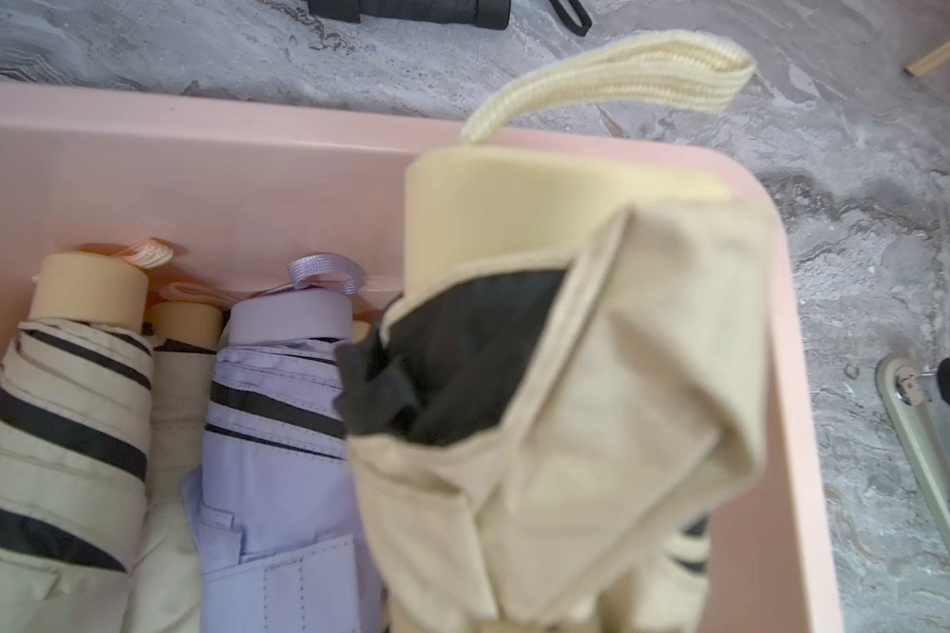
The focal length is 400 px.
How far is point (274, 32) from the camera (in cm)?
25.7
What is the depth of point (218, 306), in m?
0.188
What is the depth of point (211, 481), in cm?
15.6
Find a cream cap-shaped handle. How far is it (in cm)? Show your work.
Location: (89, 288)
Edge pixels: (85, 321), (94, 254)
Span in the image = sqrt((94 - 85)^2 + (321 - 254)^2) = 68 px
Real span: about 2.3 cm
Depth = focal length * real span / span in the image = 400 * 2.3 / 68 = 13.5 cm
